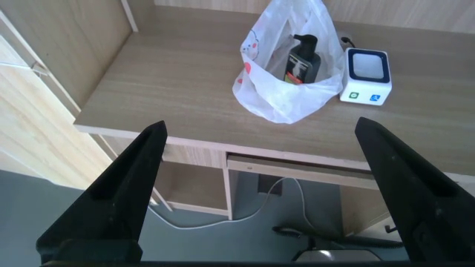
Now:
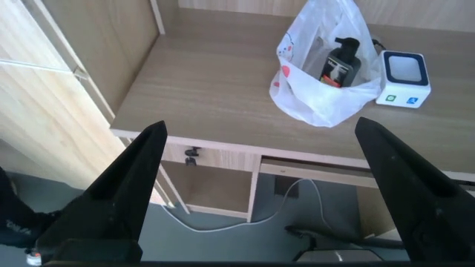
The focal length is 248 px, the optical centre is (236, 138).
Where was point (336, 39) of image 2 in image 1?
[295, 36]
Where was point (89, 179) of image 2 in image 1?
[69, 175]
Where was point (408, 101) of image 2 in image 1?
[371, 99]
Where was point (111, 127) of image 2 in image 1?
[75, 123]
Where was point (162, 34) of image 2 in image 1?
[135, 31]
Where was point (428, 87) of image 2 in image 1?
[389, 84]
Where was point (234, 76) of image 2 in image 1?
[202, 73]
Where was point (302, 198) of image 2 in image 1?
[283, 196]
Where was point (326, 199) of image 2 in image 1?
[308, 197]
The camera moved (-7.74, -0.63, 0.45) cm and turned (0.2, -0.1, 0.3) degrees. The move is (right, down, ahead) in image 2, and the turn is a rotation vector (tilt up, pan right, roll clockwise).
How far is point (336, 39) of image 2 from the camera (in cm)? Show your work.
Match in image 1: (295, 36)
Lens distortion: small
Without the rotation = (295, 36) rotated by (-0.2, 0.1, -0.3) degrees = (295, 37)
Shift in x = 295 - 336 = -41 px
Pixels from centre = 295 - 236 = 59 px
Depth = (focal length × move right - pixels from centre × move ahead) / shift = (248 × (-7.74) - 59 × 0.45) / (-41) = (-1919.52 - 26.55) / (-41) = -1946.07 / (-41) = 47.5 cm
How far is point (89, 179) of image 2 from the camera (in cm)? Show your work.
Match in image 1: (69, 175)
Lens distortion: small
Without the rotation = (69, 175) rotated by (-0.2, 0.1, -0.3) degrees = (70, 177)
Shift in x = 70 - 89 = -19 px
Pixels from centre = 70 - 236 = -166 px
Depth = (focal length × move right - pixels from centre × move ahead) / shift = (248 × (-7.74) - (-166) × 0.45) / (-19) = (-1919.52 - (-74.7)) / (-19) = -1844.82 / (-19) = 97.1 cm
